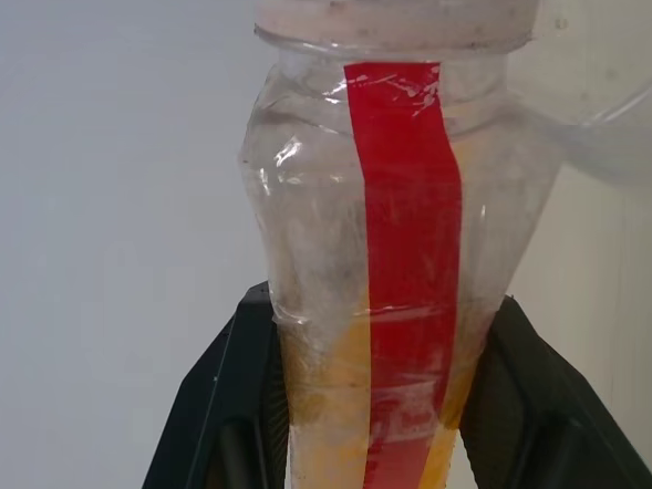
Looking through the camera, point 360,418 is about 70 mm away.
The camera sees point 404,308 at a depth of 63 mm.
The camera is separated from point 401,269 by 62 mm.
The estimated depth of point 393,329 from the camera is 64 mm.
